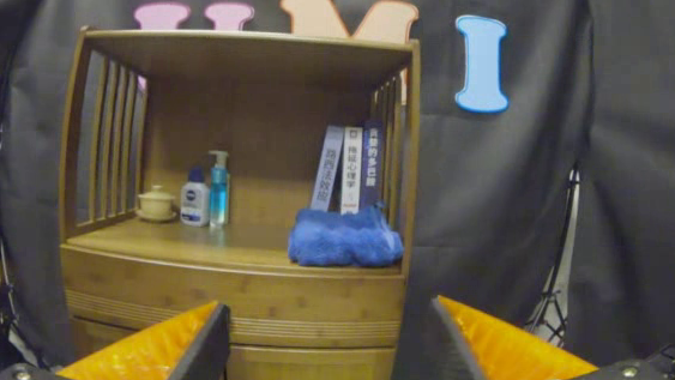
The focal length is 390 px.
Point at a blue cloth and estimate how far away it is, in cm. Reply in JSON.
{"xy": [337, 239], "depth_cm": 56.7}
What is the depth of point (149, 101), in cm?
87.9
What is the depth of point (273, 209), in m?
0.91
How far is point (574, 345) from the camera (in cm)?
99.0
